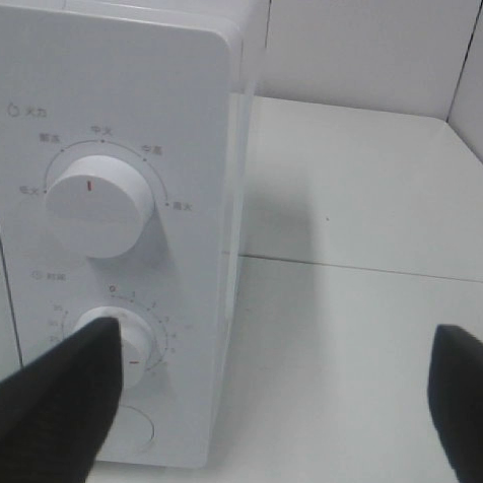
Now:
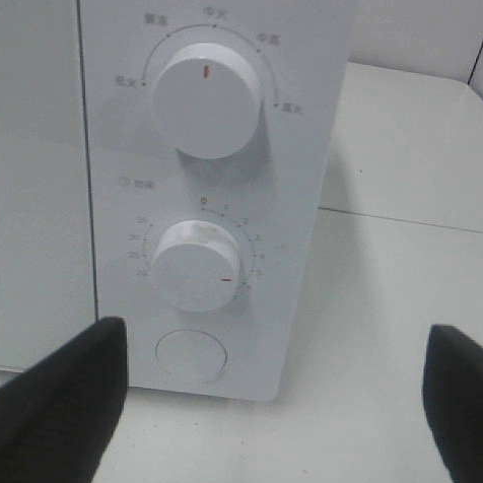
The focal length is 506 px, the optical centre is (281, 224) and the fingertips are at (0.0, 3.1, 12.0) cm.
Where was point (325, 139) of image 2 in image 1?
[216, 231]
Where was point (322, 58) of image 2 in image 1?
[202, 163]
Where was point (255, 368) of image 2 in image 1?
[182, 438]
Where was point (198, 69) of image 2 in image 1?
[82, 184]
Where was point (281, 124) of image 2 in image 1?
[174, 220]
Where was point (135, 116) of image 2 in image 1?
[41, 218]
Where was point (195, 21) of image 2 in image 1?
[84, 138]
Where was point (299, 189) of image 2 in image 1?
[200, 273]
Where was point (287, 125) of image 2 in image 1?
[180, 221]
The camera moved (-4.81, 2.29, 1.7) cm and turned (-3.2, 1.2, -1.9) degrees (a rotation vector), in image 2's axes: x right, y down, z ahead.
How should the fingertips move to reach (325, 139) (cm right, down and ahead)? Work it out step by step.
In image 1: (216, 231)
Lens distortion: small
With the camera's turn undone = (216, 231) rotated by (3.2, -1.2, 1.9) degrees = (205, 200)
Disparity in x = 205 − 325 = -120 px
Pixels from centre = 205 − 281 = -76 px
Depth = (focal length × move right − pixels from centre × move ahead) ÷ disparity = (506 × (-4.81) − (-76) × 1.7) ÷ (-120) = (-2433.86 − (-129.2)) ÷ (-120) = -2304.66 ÷ (-120) = 19.2 cm
Right of the camera = (x − centre x) × depth ÷ focal length = (325 − 281) × 19.2 ÷ 506 = 1.7 cm
Down from the camera = (y − centre y) × depth ÷ focal length = (139 − 224) × 19.2 ÷ 506 = -3.2 cm
From the fingertips = (right, down, depth) − fingertips = (1.7, -3.2, 19.2) − (0.0, 3.1, 12.0) = (1.7, -6.3, 7.2) cm
If I closed now, would that point be between the fingertips? no
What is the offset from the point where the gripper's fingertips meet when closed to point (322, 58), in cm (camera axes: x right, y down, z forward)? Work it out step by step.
In image 1: (202, 163)
Lens distortion: small
With the camera's turn undone = (202, 163) rotated by (3.2, -1.2, 1.9) degrees = (193, 131)
Disparity in x = 193 − 322 = -129 px
Pixels from centre = 193 − 281 = -88 px
Depth = (focal length × move right − pixels from centre × move ahead) ÷ disparity = (506 × (-4.81) − (-88) × 1.7) ÷ (-129) = (-2433.86 − (-149.6)) ÷ (-129) = -2284.26 ÷ (-129) = 17.7 cm
Right of the camera = (x − centre x) × depth ÷ focal length = (322 − 281) × 17.7 ÷ 506 = 1.4 cm
Down from the camera = (y − centre y) × depth ÷ focal length = (58 − 224) × 17.7 ÷ 506 = -5.8 cm
From the fingertips = (right, down, depth) − fingertips = (1.4, -5.8, 17.7) − (0.0, 3.1, 12.0) = (1.4, -8.9, 5.7) cm
If I closed now, would that point be between the fingertips? no
